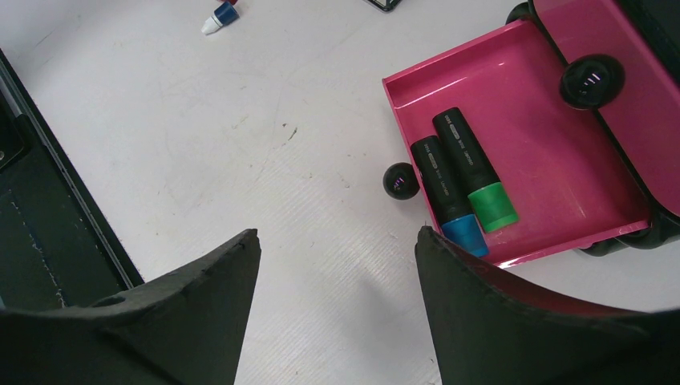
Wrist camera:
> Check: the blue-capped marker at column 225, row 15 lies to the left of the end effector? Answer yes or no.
Yes
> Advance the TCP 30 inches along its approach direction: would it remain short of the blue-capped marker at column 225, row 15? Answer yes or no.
No
